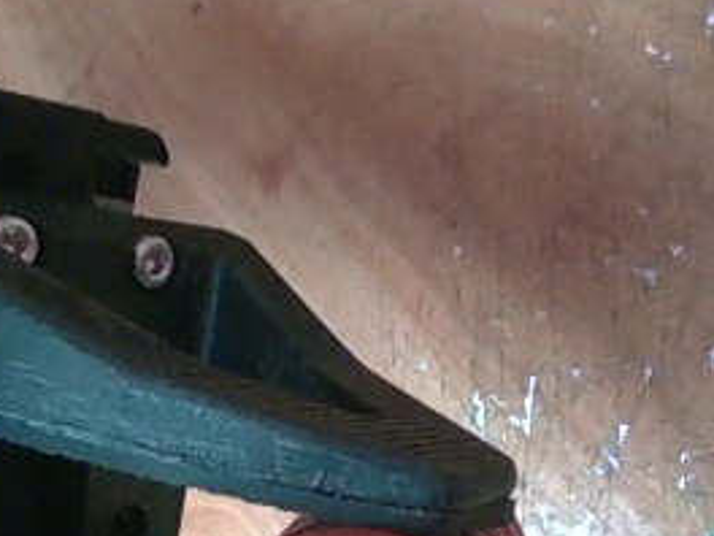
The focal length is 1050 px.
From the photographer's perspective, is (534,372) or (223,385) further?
(534,372)

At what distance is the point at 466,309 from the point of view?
1.002ft

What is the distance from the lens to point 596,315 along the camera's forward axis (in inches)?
10.92

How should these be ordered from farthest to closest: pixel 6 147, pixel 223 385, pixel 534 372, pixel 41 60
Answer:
pixel 41 60 → pixel 534 372 → pixel 6 147 → pixel 223 385

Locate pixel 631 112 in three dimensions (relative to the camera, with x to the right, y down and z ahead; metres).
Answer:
(0.076, -0.043, 0.284)

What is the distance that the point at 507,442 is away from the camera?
28.6 centimetres

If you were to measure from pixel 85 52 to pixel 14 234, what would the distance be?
14.32 inches

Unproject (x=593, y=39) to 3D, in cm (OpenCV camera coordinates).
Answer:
(6.8, -6.6, 29.8)

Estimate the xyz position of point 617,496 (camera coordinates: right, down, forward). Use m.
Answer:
(0.066, 0.058, 0.261)

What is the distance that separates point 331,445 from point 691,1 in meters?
0.225

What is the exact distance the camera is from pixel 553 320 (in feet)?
0.936

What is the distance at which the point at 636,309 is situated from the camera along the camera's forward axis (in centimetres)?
27.0

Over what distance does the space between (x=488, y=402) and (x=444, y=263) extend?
45mm

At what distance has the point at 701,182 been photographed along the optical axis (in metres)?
0.266

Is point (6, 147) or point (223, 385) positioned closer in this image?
point (223, 385)

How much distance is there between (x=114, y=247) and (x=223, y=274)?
0.60 inches

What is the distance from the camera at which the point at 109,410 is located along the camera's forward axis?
0.333 ft

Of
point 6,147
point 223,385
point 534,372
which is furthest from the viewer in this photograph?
point 534,372

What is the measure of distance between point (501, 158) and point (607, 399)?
0.081 meters

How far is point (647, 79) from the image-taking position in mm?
283

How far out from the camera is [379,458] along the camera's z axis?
0.094 meters

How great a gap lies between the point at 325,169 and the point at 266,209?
0.029 metres

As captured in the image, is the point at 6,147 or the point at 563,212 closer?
the point at 6,147
